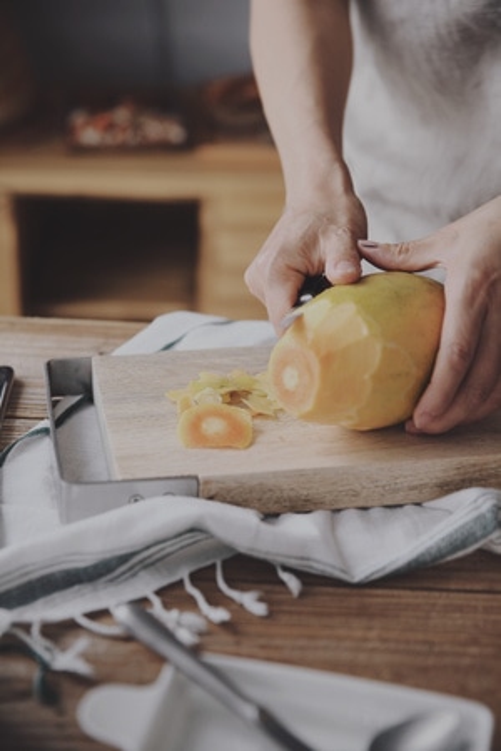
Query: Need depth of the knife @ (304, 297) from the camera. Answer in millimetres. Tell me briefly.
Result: The knife @ (304, 297) has a depth from the camera of 1335 mm.
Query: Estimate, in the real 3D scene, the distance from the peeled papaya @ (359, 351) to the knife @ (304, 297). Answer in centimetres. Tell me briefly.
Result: The peeled papaya @ (359, 351) and the knife @ (304, 297) sit about 11.7 cm from each other.
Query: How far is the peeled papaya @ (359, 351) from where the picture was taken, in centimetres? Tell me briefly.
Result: The distance from the camera to the peeled papaya @ (359, 351) is 123.3 cm.
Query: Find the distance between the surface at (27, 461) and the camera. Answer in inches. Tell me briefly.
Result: The z-distance from the camera to the surface at (27, 461) is 50.7 in.
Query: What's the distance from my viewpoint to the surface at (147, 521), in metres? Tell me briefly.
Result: The camera sees the surface at (147, 521) at a depth of 1.165 m.
